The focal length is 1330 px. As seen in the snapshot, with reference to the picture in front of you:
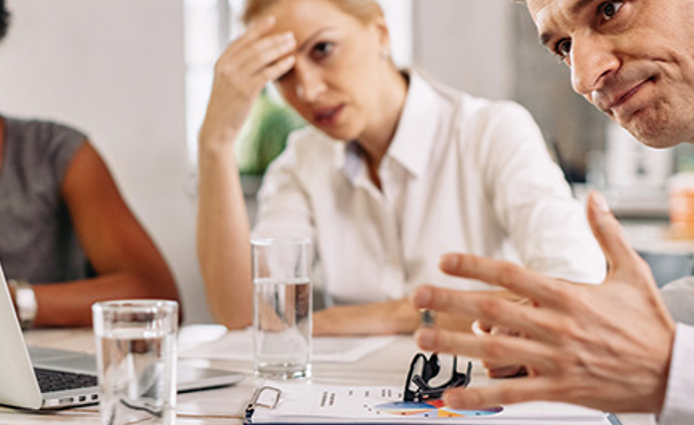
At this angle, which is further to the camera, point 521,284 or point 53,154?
point 53,154

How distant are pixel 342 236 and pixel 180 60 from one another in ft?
5.96

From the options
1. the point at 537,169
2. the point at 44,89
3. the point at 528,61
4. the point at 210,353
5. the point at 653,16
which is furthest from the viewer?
the point at 528,61

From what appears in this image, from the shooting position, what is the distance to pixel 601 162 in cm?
701

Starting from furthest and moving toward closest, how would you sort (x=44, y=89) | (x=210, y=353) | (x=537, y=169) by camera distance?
(x=44, y=89), (x=537, y=169), (x=210, y=353)

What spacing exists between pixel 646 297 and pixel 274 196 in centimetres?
156

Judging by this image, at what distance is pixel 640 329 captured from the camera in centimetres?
102

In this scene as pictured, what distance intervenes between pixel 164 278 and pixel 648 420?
4.04ft

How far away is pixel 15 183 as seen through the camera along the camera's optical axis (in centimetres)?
239

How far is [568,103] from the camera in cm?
711

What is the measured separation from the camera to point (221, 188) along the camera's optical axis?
7.88ft

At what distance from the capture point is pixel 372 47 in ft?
8.01

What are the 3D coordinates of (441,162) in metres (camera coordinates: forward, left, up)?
(2.43, -0.17, 0.09)

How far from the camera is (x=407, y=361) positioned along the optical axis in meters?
1.65

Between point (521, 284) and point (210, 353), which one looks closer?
point (521, 284)

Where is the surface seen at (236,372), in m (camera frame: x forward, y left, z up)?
(1.56, 0.13, -0.19)

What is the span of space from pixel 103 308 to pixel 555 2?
625 mm

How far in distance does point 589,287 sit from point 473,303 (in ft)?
0.29

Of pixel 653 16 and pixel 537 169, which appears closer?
pixel 653 16

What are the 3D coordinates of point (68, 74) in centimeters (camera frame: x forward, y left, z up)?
(375, 79, 39)

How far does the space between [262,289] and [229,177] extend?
2.90ft

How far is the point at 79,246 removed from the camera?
2.49m

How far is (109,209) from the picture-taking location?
242cm
